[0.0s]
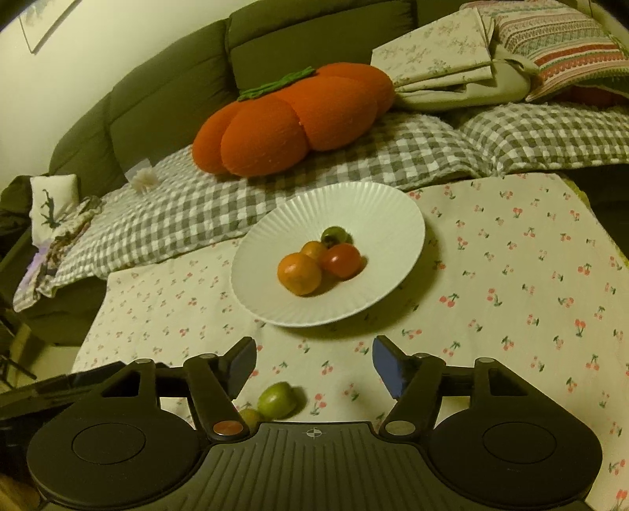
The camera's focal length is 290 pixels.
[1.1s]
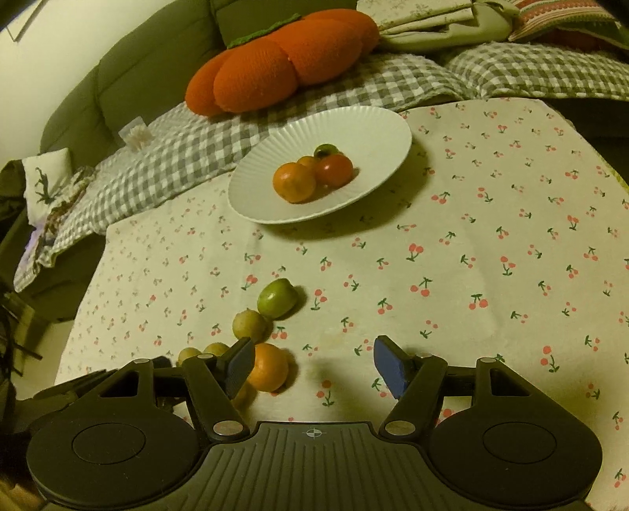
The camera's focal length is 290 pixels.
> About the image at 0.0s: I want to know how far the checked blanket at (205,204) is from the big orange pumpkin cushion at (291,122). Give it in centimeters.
around 19.5 centimetres
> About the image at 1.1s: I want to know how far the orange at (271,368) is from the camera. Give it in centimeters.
around 19.3 centimetres
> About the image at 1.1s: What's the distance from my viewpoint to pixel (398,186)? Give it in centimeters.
around 28.1 centimetres
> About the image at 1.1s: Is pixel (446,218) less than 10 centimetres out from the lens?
no
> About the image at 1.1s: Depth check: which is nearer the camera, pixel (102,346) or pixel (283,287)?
pixel (283,287)
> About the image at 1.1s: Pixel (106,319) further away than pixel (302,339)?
yes
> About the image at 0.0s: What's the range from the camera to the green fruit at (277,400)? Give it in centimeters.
around 21.6 centimetres
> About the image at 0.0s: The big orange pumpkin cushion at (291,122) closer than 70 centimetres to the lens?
yes
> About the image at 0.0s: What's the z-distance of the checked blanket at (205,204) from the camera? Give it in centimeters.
around 44.5 centimetres
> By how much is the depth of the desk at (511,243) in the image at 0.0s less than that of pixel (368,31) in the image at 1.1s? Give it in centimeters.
9.5 centimetres
